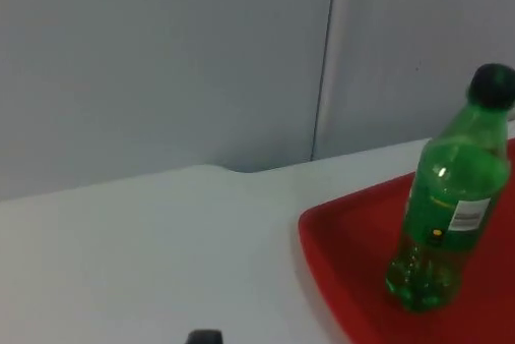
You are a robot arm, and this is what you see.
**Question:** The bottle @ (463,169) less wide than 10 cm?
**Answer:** Yes.

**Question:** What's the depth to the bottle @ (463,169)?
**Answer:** Roughly 43.9 cm.

